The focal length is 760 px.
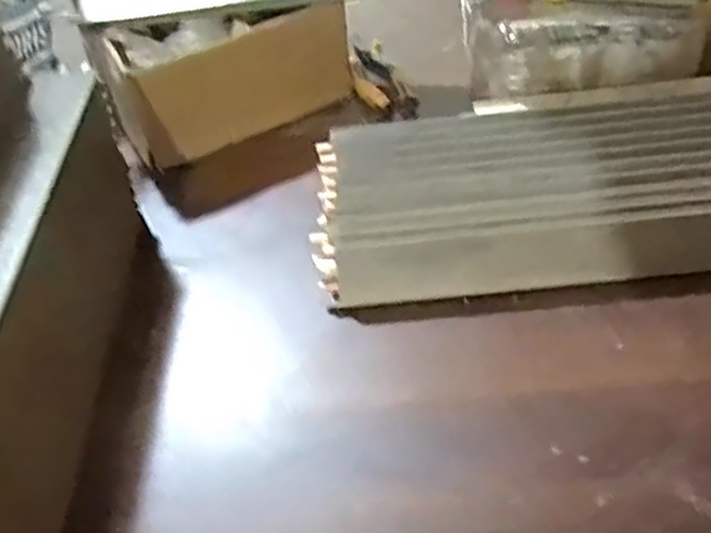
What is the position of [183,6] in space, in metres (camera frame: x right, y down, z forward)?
(-0.202, -0.304, 0.892)

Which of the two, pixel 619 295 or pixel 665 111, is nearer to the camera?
pixel 619 295

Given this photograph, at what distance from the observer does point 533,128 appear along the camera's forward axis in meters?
0.760

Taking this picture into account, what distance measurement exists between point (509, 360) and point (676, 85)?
37.3cm

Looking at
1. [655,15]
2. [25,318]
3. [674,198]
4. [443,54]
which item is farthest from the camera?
[443,54]

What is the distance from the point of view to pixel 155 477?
1.889 ft

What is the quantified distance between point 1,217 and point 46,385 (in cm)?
15.1

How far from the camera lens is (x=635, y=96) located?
781 mm

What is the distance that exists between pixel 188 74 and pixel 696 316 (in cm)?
54.3

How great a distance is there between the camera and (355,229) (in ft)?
2.188

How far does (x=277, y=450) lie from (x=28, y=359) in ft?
0.692

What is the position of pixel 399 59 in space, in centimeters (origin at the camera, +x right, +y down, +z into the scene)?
(5.3, -25.3, 92.9)

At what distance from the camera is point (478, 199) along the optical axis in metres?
0.695

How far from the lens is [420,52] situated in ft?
3.009

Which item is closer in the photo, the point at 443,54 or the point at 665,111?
the point at 665,111

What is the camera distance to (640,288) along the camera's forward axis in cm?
64.9

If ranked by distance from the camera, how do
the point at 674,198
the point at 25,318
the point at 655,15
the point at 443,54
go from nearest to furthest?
the point at 25,318 < the point at 674,198 < the point at 655,15 < the point at 443,54

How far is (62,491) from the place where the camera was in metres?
0.595

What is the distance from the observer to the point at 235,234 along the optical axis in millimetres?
743

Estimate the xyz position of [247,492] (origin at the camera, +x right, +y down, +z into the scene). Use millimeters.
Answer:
(-81, 168, 566)

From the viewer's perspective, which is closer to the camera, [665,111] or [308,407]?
[308,407]

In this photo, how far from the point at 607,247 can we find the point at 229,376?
1.117 feet

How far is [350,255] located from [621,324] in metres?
0.235
